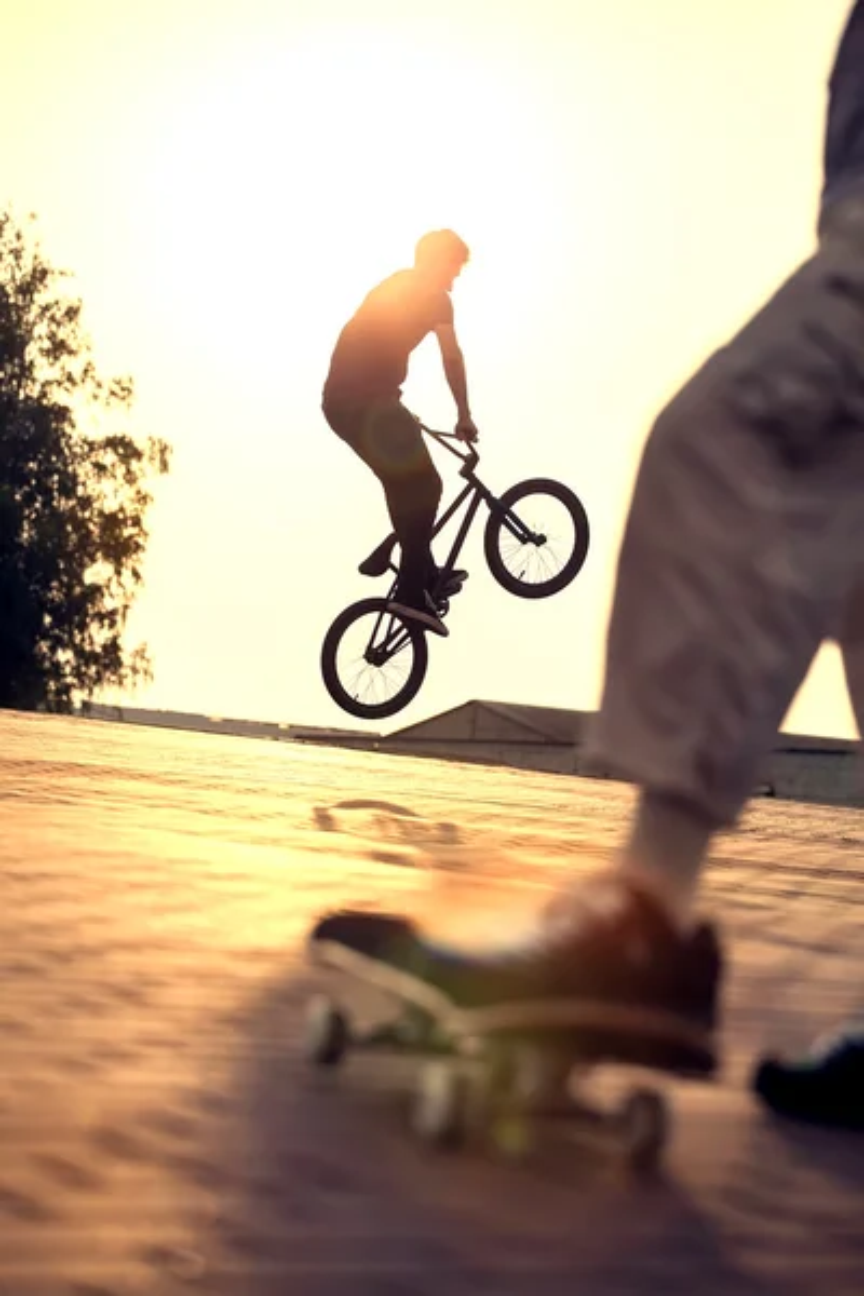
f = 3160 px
Prompt: How long is the rider's shoe at (599, 973) physically?
(A) 0.57 m
(B) 0.28 m
(C) 1.15 m
Response: B

Prompt: Checking: how far is the skateboard from my camera right now?
(A) 1.62 m
(B) 5.09 m
(C) 0.91 m
(D) 2.87 m
Response: D

